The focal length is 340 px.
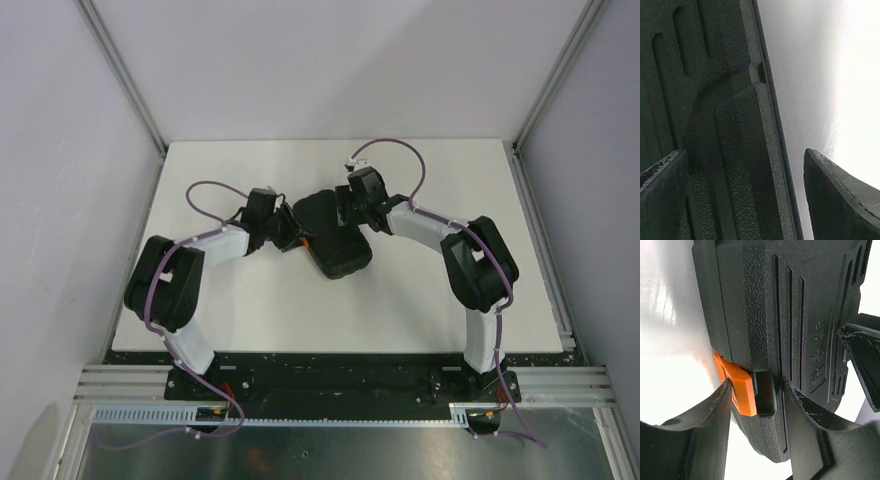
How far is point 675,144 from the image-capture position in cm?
14.9

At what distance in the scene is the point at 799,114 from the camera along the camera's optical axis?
0.197 meters

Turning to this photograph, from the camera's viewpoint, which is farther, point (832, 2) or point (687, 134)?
point (832, 2)

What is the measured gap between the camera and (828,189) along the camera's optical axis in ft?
0.343

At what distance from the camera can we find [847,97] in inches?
7.55

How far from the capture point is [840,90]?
192mm

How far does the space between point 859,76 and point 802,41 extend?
38 millimetres

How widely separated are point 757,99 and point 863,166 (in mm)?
89

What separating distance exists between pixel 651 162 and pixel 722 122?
41 millimetres

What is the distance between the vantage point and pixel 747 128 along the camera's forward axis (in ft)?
0.449

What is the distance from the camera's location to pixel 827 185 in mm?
106

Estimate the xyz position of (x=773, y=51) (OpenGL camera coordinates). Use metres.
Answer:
(0.008, 0.040, -0.196)

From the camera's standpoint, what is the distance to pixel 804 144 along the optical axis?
0.650 feet

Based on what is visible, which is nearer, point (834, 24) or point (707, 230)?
point (707, 230)

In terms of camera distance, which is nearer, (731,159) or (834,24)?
(731,159)

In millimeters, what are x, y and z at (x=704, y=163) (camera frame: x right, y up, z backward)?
(-24, -19, -145)

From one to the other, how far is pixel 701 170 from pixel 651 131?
30mm

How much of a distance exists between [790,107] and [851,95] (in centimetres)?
3.5

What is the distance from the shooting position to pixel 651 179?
0.107 metres

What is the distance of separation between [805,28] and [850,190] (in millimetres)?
119

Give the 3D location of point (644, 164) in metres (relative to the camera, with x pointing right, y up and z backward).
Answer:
(-0.054, -0.021, -0.155)
